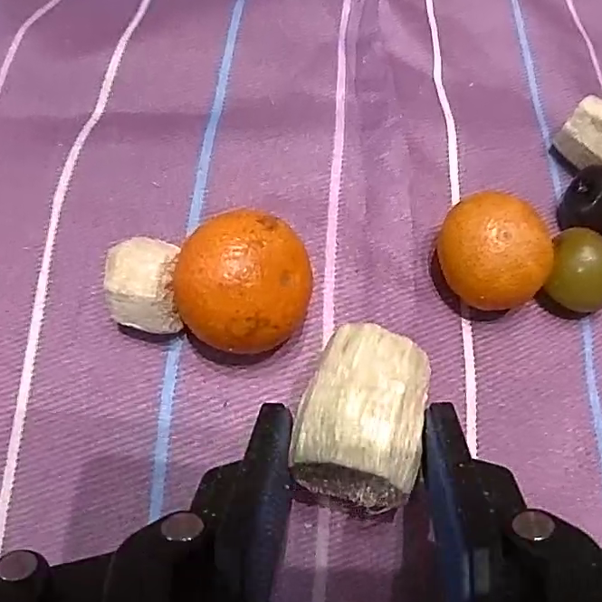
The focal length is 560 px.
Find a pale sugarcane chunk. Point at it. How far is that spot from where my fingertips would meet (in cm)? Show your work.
Where the fingertips would meet: at (357, 423), depth ≈ 13.1 cm
Pale sugarcane chunk: at (360, 410), depth ≈ 11.2 cm
Ahead = object depth − fingertip depth = 11.2 − 13.1 = -1.9 cm
Right of the fingertips ≈ 0.1 cm
Down from the fingertips ≈ -0.8 cm
Distance = √(ahead² + right² + down²) = √((-1.9)² + 0.1² + (-0.8)²) = 2.1 cm
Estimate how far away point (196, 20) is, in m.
0.203
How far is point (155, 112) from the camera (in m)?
0.180
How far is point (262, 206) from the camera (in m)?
0.171
